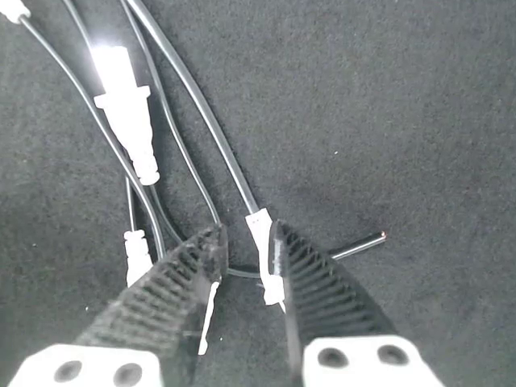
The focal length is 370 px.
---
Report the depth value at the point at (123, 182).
~16 cm

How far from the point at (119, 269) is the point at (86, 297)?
~2 cm

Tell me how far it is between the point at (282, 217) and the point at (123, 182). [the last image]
~7 cm

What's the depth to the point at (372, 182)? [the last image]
~16 cm

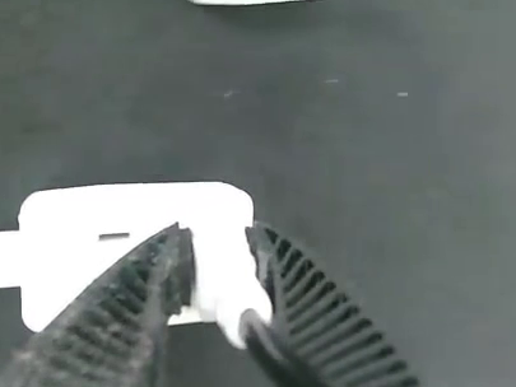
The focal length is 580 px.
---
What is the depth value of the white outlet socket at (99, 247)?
~14 cm

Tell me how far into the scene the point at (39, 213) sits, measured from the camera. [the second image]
~14 cm

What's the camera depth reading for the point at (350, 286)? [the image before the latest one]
~10 cm

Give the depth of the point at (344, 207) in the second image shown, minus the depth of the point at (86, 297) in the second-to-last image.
3 cm

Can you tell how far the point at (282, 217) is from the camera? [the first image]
~16 cm

